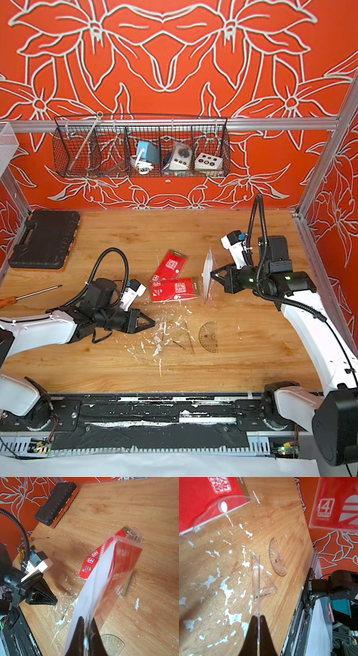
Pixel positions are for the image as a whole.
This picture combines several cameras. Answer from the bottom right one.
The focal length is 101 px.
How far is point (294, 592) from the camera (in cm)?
30.6
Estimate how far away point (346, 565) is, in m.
0.585
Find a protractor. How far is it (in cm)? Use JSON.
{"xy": [278, 557], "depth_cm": 25.6}
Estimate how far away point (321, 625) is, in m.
0.490
